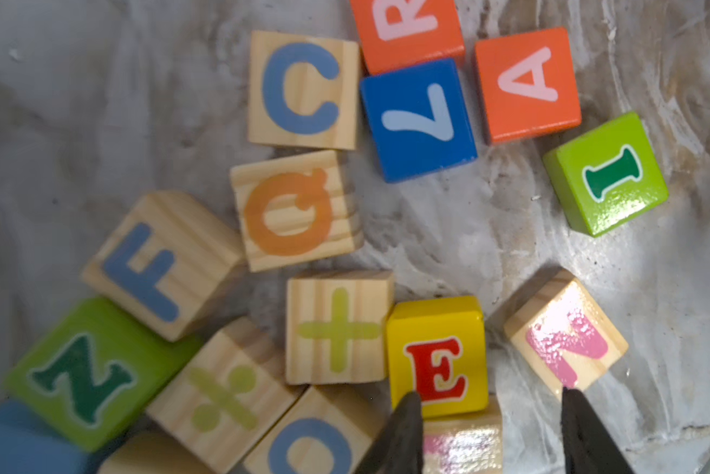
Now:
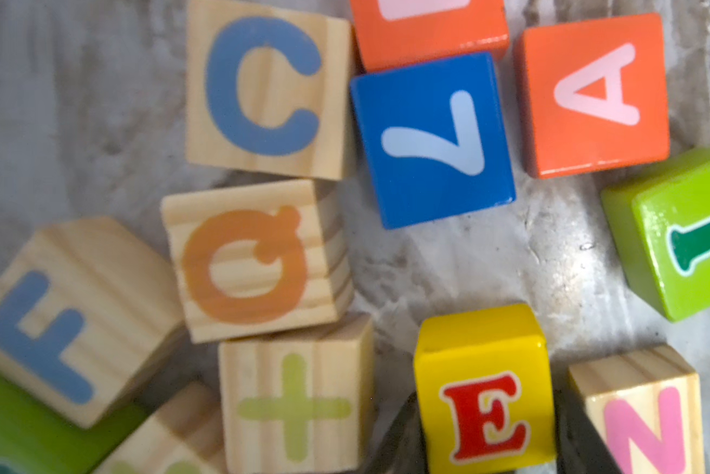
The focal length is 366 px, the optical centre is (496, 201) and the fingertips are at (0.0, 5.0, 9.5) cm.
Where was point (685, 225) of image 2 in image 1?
[594, 165]
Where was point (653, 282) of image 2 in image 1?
[578, 210]
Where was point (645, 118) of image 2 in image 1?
[562, 96]
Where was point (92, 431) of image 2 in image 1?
[176, 343]
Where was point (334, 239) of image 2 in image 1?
[350, 195]
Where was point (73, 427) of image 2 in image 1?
[163, 340]
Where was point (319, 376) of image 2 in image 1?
[359, 305]
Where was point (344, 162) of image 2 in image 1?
[356, 137]
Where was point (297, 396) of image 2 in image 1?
[341, 321]
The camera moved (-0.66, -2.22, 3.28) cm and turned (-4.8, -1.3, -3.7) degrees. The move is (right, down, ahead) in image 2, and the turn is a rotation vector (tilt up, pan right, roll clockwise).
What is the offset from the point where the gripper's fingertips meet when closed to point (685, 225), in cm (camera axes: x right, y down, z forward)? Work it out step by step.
Match in image 1: (594, 165)
Lens distortion: small
Without the rotation = (594, 165) rotated by (4.8, 1.3, 3.7) degrees = (607, 140)
Shift in y = 140 − 225 = -85 px
Pixels from centre = 140 − 201 = -61 px
Depth = (focal length × move down − pixels from centre × move ahead) ÷ shift = (366 × (-2.22) − (-61) × 3.28) ÷ (-85) = (-812.52 − (-200.08)) ÷ (-85) = -612.44 ÷ (-85) = 7.2 cm
Right of the camera = (x − centre x) × depth ÷ focal length = (685 − 496) × 7.2 ÷ 366 = 3.7 cm
Down from the camera = (y − centre y) × depth ÷ focal length = (225 − 201) × 7.2 ÷ 366 = 0.5 cm
Offset = (right, down, depth) − fingertips = (3.7, 0.5, 7.2) − (0.0, 5.0, 9.5) = (3.7, -4.5, -2.3) cm
If I closed now, would that point be between the fingertips? no
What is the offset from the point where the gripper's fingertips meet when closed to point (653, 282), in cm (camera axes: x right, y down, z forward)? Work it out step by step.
Match in image 1: (578, 210)
Lens distortion: small
Without the rotation = (578, 210) rotated by (4.8, 1.3, 3.7) degrees = (587, 185)
Shift in y = 185 − 282 = -97 px
Pixels from centre = 185 − 201 = -16 px
Depth = (focal length × move down − pixels from centre × move ahead) ÷ shift = (366 × (-2.22) − (-16) × 3.28) ÷ (-97) = (-812.52 − (-52.48)) ÷ (-97) = -760.04 ÷ (-97) = 7.8 cm
Right of the camera = (x − centre x) × depth ÷ focal length = (653 − 496) × 7.8 ÷ 366 = 3.3 cm
Down from the camera = (y − centre y) × depth ÷ focal length = (282 − 201) × 7.8 ÷ 366 = 1.7 cm
Offset = (right, down, depth) − fingertips = (3.3, 1.7, 7.8) − (0.0, 5.0, 9.5) = (3.3, -3.3, -1.7) cm
If I closed now, would that point be between the fingertips? no
